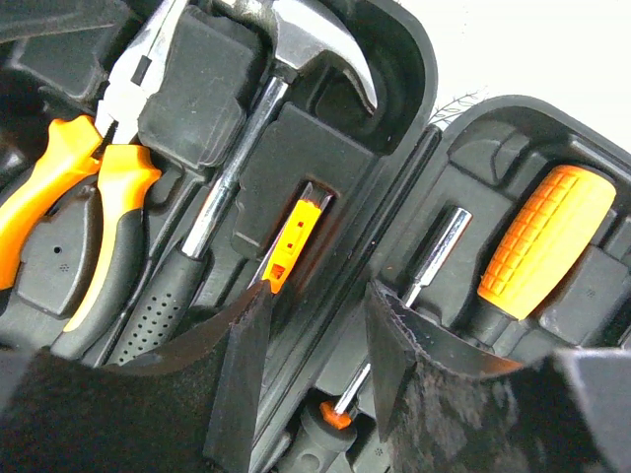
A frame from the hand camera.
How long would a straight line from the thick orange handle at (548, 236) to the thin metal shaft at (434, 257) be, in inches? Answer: 1.7 in
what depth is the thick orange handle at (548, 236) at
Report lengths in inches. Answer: 5.7 in
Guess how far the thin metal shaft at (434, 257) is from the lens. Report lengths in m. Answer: 0.152 m
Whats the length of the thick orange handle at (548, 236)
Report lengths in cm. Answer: 7.7 cm
